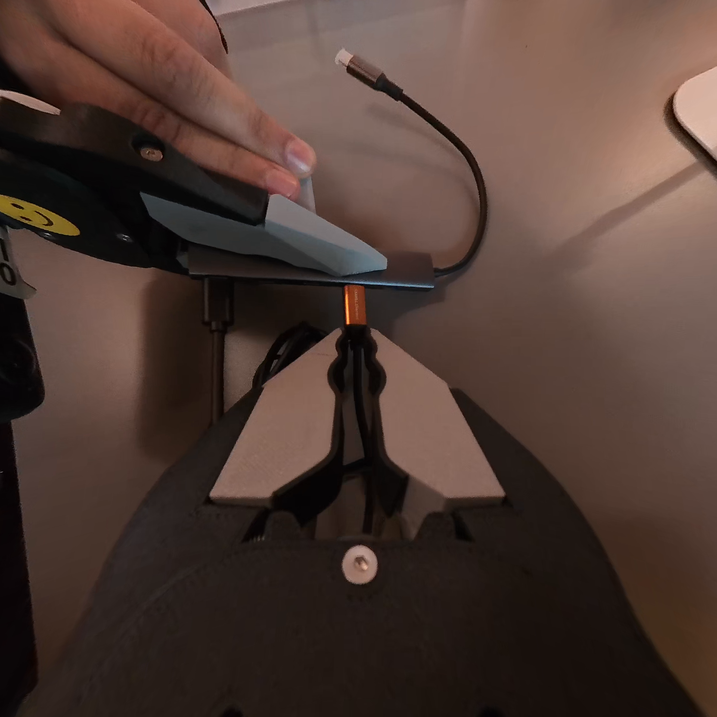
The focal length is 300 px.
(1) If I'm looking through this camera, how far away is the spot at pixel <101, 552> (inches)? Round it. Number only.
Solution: 6
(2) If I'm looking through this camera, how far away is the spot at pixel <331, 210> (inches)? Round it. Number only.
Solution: 8
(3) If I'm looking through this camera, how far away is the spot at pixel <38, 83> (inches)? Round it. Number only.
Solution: 4
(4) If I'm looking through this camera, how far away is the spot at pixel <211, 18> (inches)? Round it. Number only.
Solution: 4
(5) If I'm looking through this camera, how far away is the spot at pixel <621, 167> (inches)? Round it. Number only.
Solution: 8
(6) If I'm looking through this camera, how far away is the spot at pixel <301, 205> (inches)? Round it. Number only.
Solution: 5
